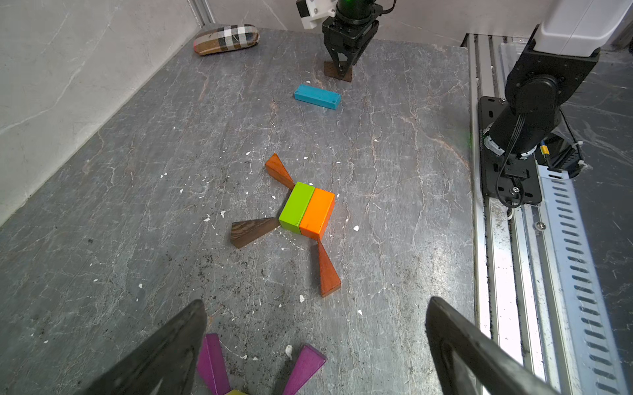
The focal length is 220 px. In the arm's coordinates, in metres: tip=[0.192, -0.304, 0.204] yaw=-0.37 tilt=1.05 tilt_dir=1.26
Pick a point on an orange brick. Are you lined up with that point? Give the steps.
Orange brick: at (313, 225)
Where the gripper would land, going straight down: (333, 331)
Error right in the picture ≈ -0.020 m
Error up in the picture ≈ 0.109 m
Picture right, in the arm's axes = (cos(yaw), sin(yaw)) = (cos(-0.37), sin(-0.37)) = (0.932, -0.362)
Picture up, in the arm's axes = (-sin(yaw), cos(yaw)) = (0.362, 0.932)
Move = error right · picture right + error up · picture up = -0.020 · (0.932, -0.362) + 0.109 · (0.362, 0.932) = (0.021, 0.109) m
New position = tip + move = (0.192, -0.304) + (0.021, 0.109) = (0.213, -0.195) m
Distance to move = √(0.021² + 0.109²) = 0.111 m
Lined up (within 0.02 m)? 0.111 ≥ 0.02, so no
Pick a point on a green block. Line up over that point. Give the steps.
Green block: at (300, 198)
Where the gripper would land, going straight down: (333, 331)
Error right in the picture ≈ -0.038 m
Error up in the picture ≈ 0.147 m
Picture right, in the arm's axes = (cos(yaw), sin(yaw)) = (cos(-0.37), sin(-0.37)) = (0.932, -0.362)
Picture up, in the arm's axes = (-sin(yaw), cos(yaw)) = (0.362, 0.932)
Move = error right · picture right + error up · picture up = -0.038 · (0.932, -0.362) + 0.147 · (0.362, 0.932) = (0.018, 0.151) m
New position = tip + move = (0.192, -0.304) + (0.018, 0.151) = (0.210, -0.153) m
Distance to move = √(0.018² + 0.151²) = 0.152 m
Lined up before moving (within 0.02 m)? 0.152 ≥ 0.02, so no
